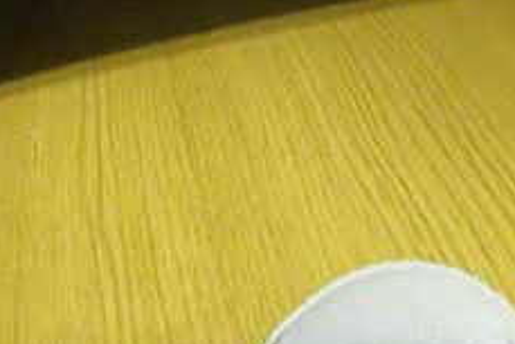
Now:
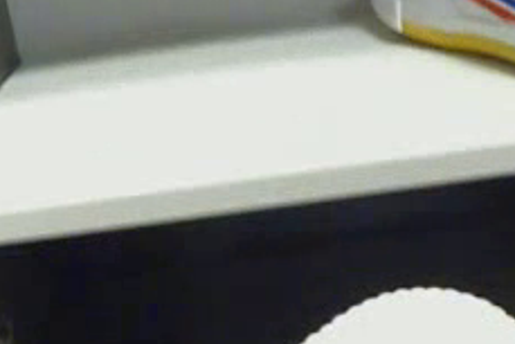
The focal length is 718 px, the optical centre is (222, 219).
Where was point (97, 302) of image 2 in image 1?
out of view
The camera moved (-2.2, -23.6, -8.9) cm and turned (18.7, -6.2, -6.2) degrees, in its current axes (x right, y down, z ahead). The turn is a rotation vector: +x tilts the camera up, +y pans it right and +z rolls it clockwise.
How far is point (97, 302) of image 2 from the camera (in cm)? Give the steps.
Match in image 1: out of view, so can't triangulate
Depth: about 50.6 cm
